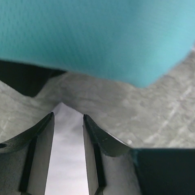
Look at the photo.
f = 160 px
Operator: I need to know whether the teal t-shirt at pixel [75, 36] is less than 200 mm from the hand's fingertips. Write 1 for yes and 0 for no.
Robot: 1
